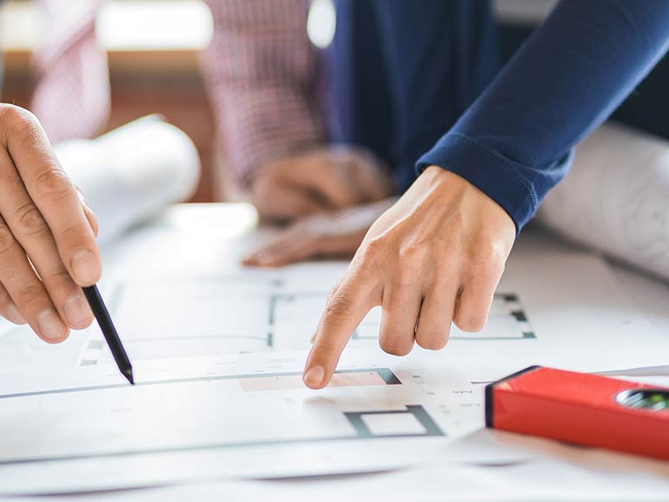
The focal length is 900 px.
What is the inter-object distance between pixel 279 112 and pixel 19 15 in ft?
3.82

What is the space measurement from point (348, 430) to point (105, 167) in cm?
45

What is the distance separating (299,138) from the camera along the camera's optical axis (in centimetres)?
103

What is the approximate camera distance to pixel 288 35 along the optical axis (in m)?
1.08

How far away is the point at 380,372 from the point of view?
0.48 m

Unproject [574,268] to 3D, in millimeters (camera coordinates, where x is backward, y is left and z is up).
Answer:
(-691, -180, -13)

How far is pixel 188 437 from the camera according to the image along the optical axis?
0.40 m

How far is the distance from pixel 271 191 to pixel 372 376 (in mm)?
445

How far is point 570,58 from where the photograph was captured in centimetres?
54

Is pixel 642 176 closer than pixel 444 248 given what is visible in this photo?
No

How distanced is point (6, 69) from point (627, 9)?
1475 millimetres

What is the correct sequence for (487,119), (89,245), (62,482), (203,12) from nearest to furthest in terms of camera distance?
1. (62,482)
2. (89,245)
3. (487,119)
4. (203,12)

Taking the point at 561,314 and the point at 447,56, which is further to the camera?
the point at 447,56

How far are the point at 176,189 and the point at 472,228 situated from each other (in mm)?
487

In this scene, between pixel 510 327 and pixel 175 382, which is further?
pixel 510 327

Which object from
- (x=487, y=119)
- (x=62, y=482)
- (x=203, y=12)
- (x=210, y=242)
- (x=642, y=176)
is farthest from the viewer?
(x=203, y=12)

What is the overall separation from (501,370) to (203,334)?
0.60 ft

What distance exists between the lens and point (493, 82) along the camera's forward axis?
1.82 ft

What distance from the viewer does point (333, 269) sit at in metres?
0.71

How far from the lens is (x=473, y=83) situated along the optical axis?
82 cm

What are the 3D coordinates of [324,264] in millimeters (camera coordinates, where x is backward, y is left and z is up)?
(-720, 9, -11)

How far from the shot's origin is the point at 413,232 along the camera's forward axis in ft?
1.61

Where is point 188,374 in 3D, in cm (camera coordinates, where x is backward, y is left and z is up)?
(-48, 8, -7)
